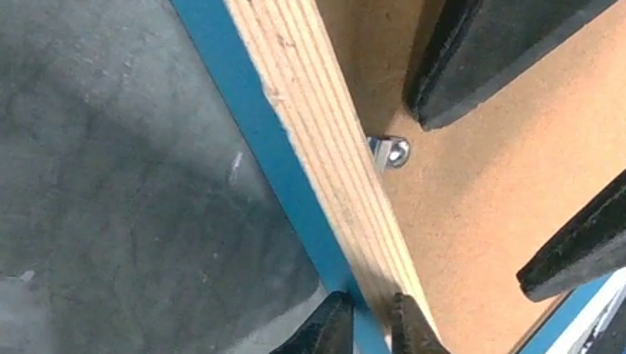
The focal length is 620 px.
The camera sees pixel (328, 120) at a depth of 112 mm.
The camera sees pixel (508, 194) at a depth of 180 mm.
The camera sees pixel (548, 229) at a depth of 202 mm.
